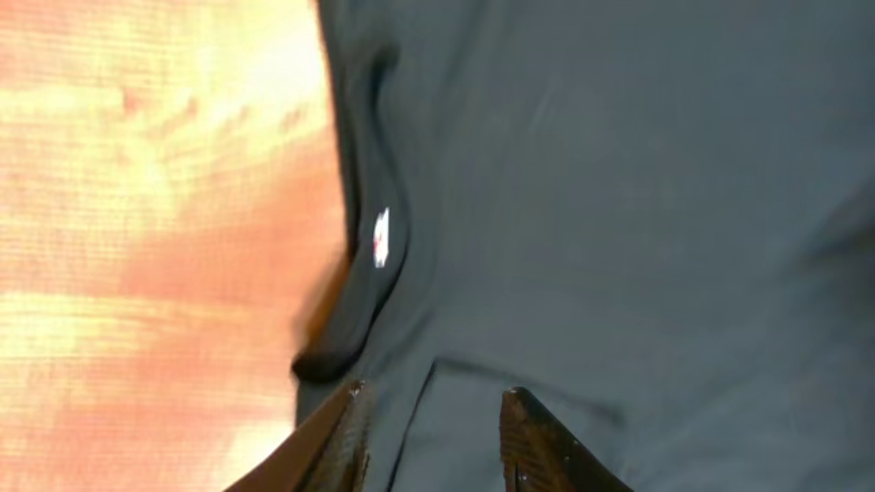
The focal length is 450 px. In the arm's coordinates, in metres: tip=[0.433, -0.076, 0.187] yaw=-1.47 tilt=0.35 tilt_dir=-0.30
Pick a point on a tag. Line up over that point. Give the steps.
Tag: pixel (380, 235)
Going straight down, the gripper lands at: (395, 261)
Gap right in the picture: about -0.009 m
Gap up in the picture: about 0.016 m
Picture right, in the arm's axes = (cos(yaw), sin(yaw)) = (cos(-1.47), sin(-1.47)) = (0.101, -0.995)
Picture up, in the arm's axes = (-sin(yaw), cos(yaw)) = (0.995, 0.101)
Move = gap right * picture right + gap up * picture up = -0.009 * (0.101, -0.995) + 0.016 * (0.995, 0.101) = (0.015, 0.011) m
Goal = tip + move = (0.433, -0.076) + (0.015, 0.011) = (0.448, -0.065) m
Distance to move = sqrt(0.015^2 + 0.011^2) = 0.019 m
Lined up before the move (within 0.02 m)? 0.019 < 0.02, so yes
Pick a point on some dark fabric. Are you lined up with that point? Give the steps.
Dark fabric: pixel (617, 205)
Going straight down, the gripper lands at: (395, 261)
Gap right in the picture: about 0.147 m
Gap up in the picture: about 0.035 m
Picture right, in the arm's axes = (cos(yaw), sin(yaw)) = (cos(-1.47), sin(-1.47)) = (0.101, -0.995)
Picture up, in the arm's axes = (-sin(yaw), cos(yaw)) = (0.995, 0.101)
Move = gap right * picture right + gap up * picture up = 0.147 * (0.101, -0.995) + 0.035 * (0.995, 0.101) = (0.050, -0.143) m
Goal = tip + move = (0.433, -0.076) + (0.050, -0.143) = (0.483, -0.219) m
Distance to move = sqrt(0.050^2 + (-0.143)^2) = 0.151 m
Lined up (within 0.02 m)? 0.151 >= 0.02, so no
